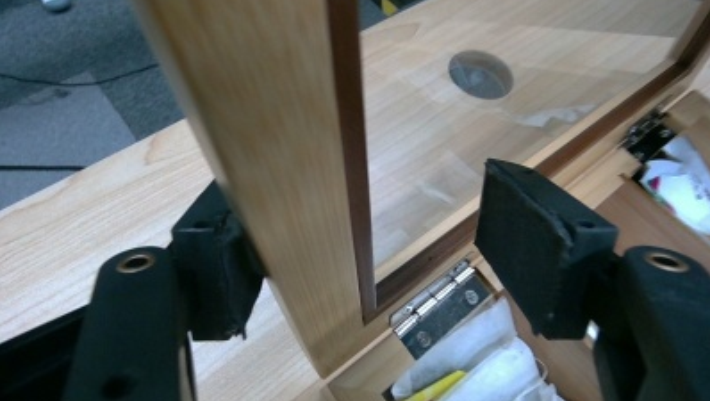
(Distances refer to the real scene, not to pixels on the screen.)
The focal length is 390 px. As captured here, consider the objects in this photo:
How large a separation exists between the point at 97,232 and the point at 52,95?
110.0 centimetres

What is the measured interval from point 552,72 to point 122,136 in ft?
3.363

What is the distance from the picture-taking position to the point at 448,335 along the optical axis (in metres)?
0.149

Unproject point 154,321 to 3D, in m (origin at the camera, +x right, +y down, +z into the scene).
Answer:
(-0.031, 0.019, 0.059)

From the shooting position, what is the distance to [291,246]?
0.070 metres

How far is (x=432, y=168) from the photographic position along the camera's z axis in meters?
0.249

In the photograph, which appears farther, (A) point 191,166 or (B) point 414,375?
(A) point 191,166

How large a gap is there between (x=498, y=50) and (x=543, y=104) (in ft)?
0.191

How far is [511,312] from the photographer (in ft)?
0.509

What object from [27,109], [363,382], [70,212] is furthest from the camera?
[27,109]

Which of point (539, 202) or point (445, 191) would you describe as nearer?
point (539, 202)

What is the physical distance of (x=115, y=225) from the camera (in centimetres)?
20.9

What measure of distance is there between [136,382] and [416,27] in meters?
0.316

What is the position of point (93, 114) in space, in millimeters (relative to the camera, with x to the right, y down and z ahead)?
(-698, -229, 1005)

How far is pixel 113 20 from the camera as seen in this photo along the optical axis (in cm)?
116.3

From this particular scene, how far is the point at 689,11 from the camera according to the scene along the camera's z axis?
35.7cm

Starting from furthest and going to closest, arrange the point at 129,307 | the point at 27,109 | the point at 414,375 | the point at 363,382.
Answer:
the point at 27,109
the point at 414,375
the point at 363,382
the point at 129,307

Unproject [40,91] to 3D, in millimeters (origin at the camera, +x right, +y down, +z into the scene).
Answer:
(-856, -296, 1018)

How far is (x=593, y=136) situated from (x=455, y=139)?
10.9cm

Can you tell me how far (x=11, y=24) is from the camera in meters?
1.112

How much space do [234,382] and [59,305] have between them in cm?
9.6

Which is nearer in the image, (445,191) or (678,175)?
(678,175)

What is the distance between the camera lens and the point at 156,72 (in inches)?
42.96
